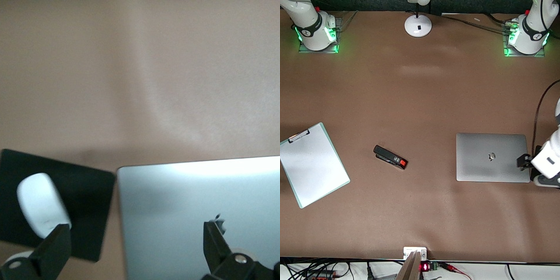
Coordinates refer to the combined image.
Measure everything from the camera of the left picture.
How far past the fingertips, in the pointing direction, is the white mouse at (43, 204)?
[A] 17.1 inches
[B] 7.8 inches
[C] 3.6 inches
B
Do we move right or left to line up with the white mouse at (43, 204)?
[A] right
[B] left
B
